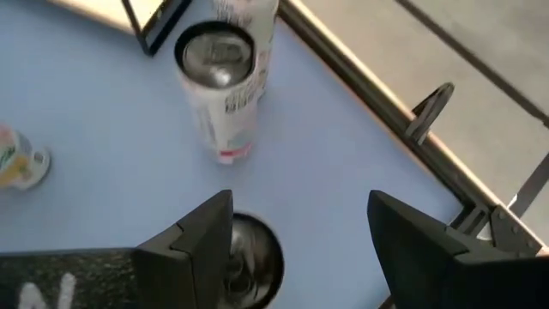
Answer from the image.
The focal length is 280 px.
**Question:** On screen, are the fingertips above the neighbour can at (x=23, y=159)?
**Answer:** No.

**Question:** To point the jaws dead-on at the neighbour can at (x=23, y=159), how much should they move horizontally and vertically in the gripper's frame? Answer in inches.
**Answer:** 9.7 in left and 1.5 in down.

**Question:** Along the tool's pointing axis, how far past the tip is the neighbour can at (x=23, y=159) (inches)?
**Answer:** 5.6 in.

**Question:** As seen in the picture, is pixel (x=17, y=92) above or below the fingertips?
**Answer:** Above.

